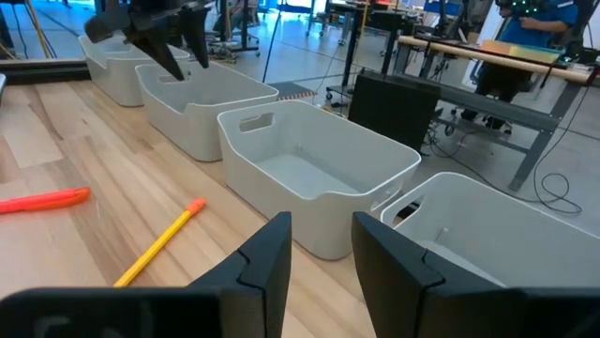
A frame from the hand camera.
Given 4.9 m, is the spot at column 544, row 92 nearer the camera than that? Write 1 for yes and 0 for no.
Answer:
1
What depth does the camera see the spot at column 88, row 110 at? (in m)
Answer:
0.492 m
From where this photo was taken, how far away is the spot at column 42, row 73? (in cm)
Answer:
56.3 cm
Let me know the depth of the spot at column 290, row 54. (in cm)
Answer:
466.9 cm
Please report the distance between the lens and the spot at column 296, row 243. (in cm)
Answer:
29.8 cm
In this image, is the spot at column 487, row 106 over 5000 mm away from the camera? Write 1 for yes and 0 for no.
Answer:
0
